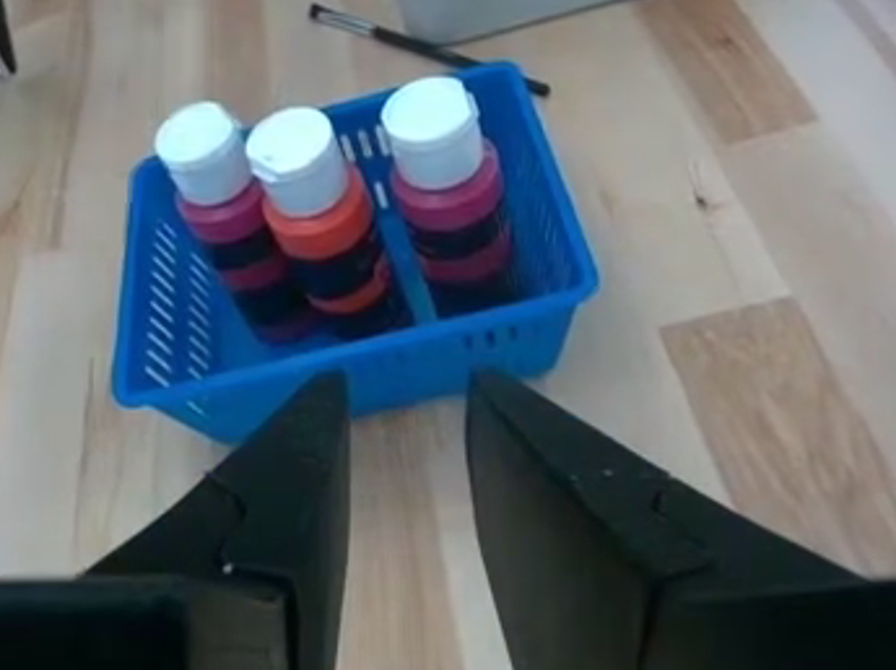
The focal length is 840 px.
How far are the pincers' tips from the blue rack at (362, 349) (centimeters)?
14.1 centimeters
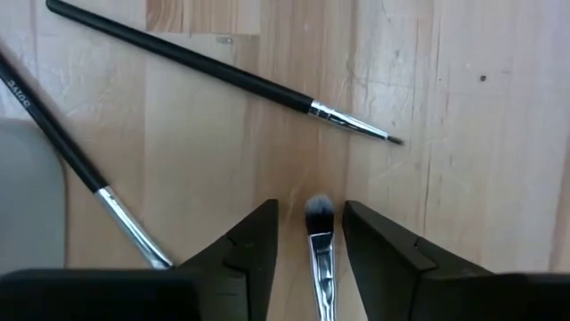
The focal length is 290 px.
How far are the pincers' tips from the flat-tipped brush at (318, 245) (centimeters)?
1.3 centimeters
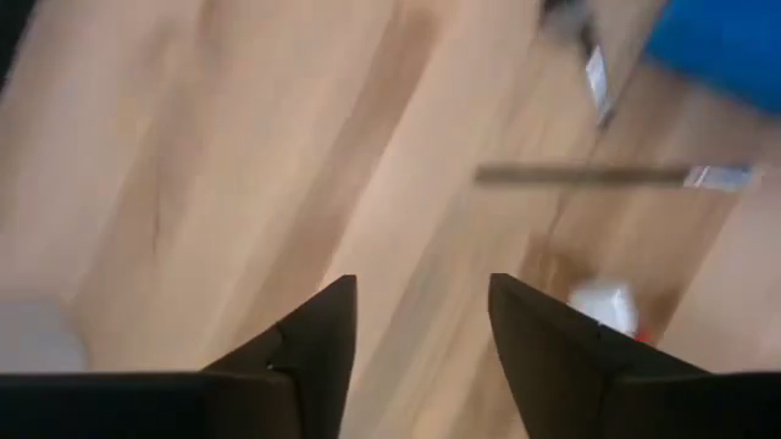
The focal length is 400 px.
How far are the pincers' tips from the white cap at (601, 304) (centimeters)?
13.0 centimeters
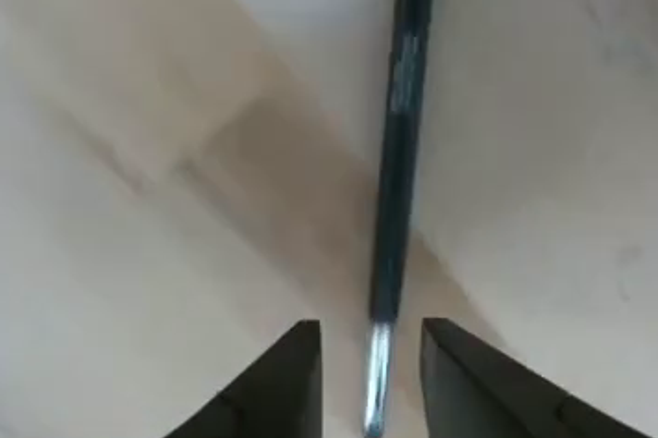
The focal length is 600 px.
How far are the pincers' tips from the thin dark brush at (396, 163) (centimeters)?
3.3 centimeters
